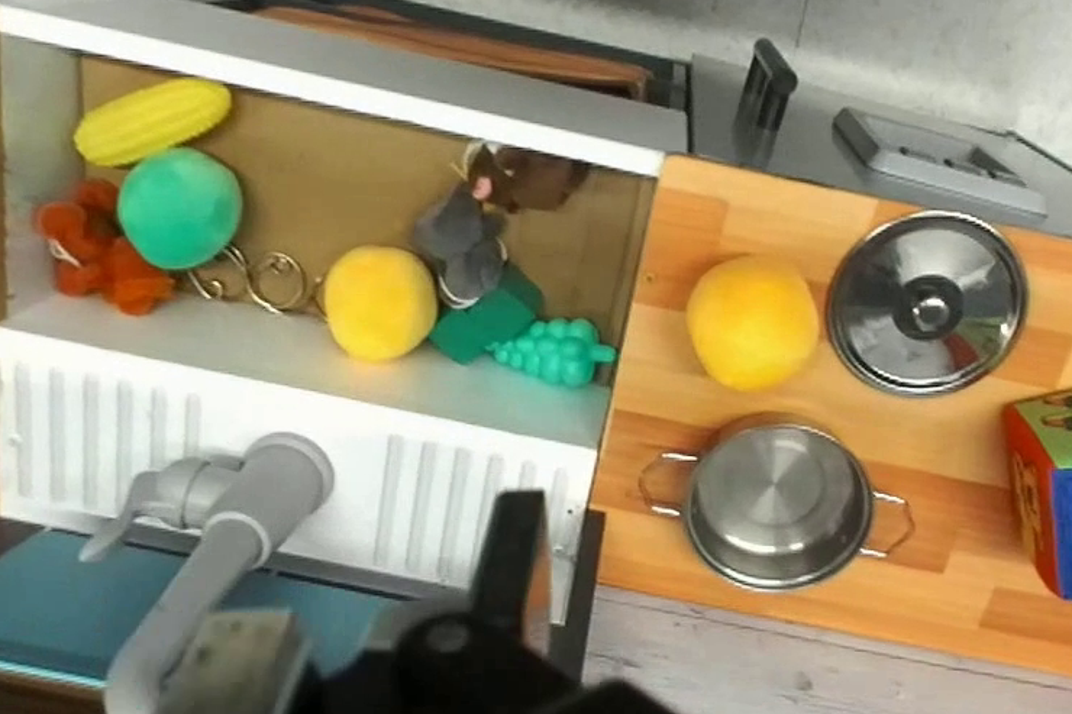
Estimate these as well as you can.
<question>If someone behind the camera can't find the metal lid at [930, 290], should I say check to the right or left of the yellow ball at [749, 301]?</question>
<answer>right</answer>
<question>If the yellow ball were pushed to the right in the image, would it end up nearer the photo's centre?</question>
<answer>no</answer>
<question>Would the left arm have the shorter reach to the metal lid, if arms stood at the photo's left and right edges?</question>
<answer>no</answer>
